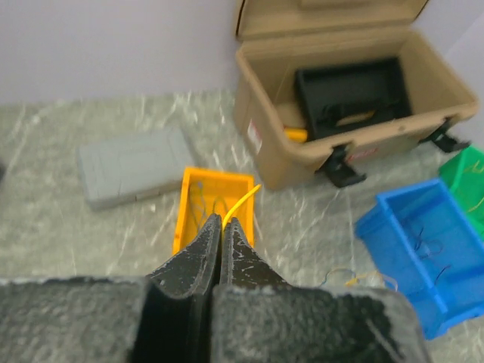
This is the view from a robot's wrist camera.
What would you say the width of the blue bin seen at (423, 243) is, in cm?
About 16.2 centimeters, judging by the image.
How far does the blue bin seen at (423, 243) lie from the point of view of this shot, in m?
Its depth is about 0.652 meters.
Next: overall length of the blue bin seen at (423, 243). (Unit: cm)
Best guess, 25.3 centimeters.
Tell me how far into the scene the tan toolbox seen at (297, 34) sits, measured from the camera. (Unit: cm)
Somewhere near 62.3 centimeters.
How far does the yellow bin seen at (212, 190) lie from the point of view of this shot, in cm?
Close to 59.9 centimeters.
